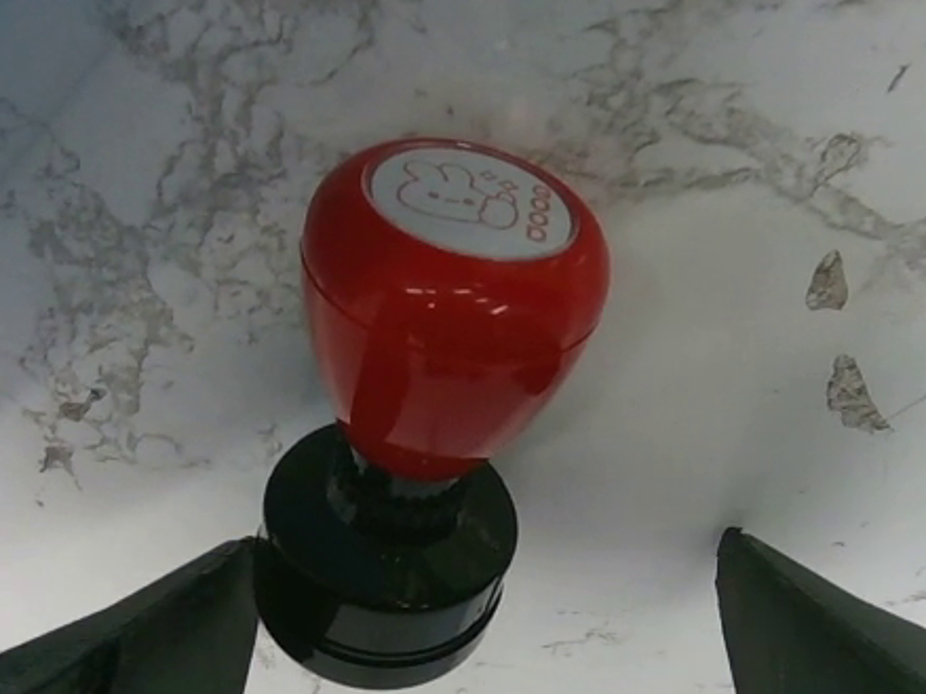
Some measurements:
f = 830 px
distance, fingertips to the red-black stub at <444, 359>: 68 mm.
